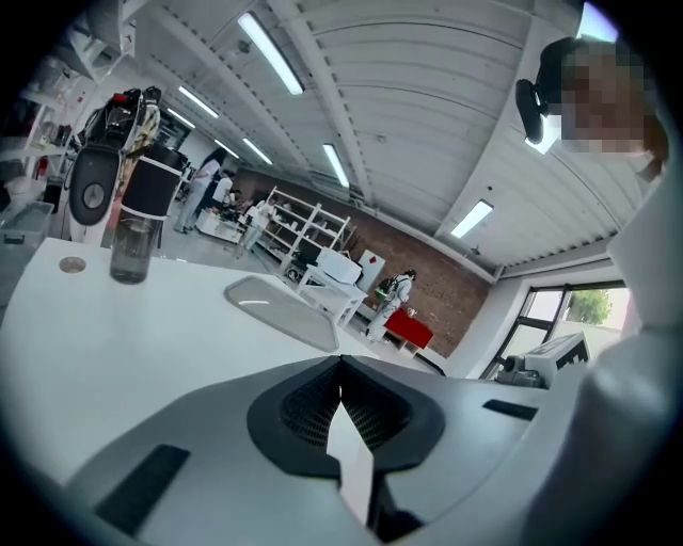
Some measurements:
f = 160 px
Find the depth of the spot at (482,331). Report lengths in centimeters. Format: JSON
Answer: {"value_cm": 258.6}
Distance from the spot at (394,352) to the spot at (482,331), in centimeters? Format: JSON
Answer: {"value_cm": 193.3}
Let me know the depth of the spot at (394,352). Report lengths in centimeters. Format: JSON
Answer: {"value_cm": 287.3}
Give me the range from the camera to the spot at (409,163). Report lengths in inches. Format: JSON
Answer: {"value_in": 83.8}
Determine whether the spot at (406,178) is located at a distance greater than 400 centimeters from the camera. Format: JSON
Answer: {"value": false}
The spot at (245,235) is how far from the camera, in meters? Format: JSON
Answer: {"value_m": 3.015}
